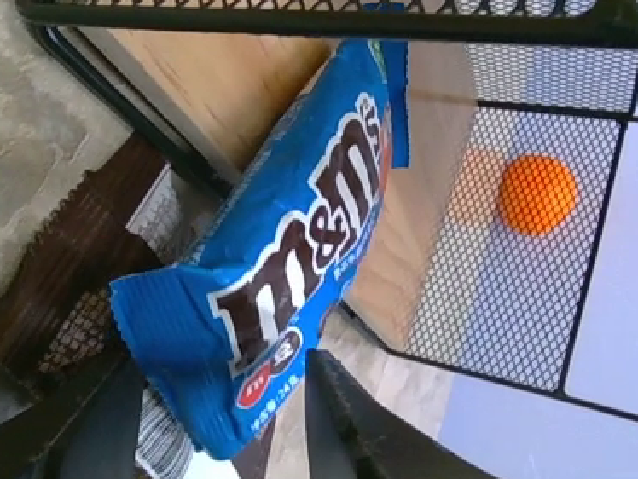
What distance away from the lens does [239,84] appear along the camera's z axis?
15.9 cm

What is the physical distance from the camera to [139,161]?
0.490 feet

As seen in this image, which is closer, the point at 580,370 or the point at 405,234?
the point at 405,234

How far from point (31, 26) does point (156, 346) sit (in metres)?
0.064

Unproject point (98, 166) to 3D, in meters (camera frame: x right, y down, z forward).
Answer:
(-0.048, -0.016, 0.142)

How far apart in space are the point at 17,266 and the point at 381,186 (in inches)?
3.99

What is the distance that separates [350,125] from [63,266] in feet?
0.260

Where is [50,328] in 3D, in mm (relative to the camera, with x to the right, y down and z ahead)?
(-53, 18, 127)

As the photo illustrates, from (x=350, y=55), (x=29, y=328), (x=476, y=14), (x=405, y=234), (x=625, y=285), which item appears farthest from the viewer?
(x=625, y=285)

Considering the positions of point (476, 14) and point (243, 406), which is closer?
point (476, 14)

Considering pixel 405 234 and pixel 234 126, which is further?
pixel 405 234

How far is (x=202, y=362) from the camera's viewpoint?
0.432 feet

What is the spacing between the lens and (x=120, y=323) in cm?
12.5

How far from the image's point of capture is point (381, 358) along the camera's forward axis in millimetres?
387

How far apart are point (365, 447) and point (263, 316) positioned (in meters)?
0.054

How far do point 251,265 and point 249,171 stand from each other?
0.028 meters

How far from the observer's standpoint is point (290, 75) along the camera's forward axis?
0.182 meters

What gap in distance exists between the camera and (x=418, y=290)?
363 mm

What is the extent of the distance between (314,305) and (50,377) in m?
0.063

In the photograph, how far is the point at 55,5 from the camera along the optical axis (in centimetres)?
10.8

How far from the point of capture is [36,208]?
128mm

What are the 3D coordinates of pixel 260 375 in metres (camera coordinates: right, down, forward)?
(-0.013, 0.031, 0.149)

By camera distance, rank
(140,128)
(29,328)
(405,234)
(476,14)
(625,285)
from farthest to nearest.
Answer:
(625,285) > (405,234) > (140,128) > (29,328) > (476,14)
